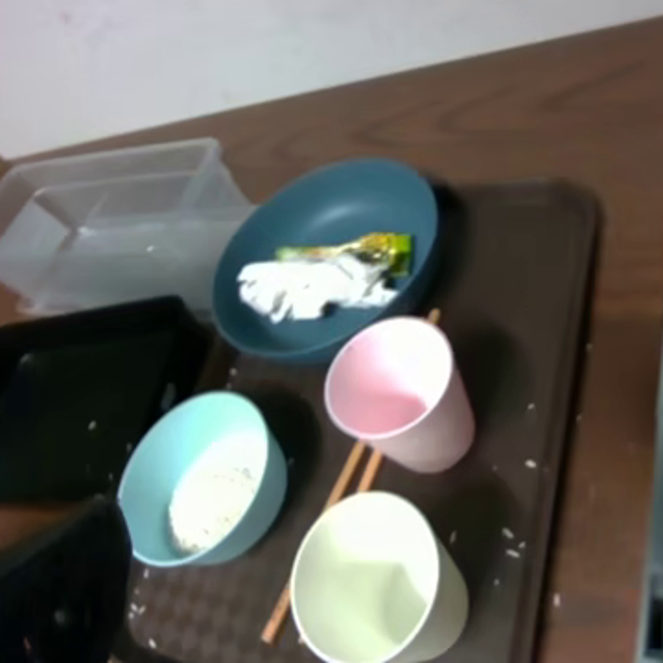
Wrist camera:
Which direction, right or left, gets the white cup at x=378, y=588 over to the light-blue bowl at x=216, y=417? -> left
Would the fingers be to the left of the white tissue in this picture? -> no
To get the white cup onto the white tissue, is the required image direction down or up? -> up
Would advancing the gripper 670 millimetres along its pointing direction carry the fingertips beyond the point level with the light-blue bowl at x=216, y=417? -> yes
Compared to the white cup, which way vertically is the light-blue bowl at x=216, y=417 in the image, down or up? -> up
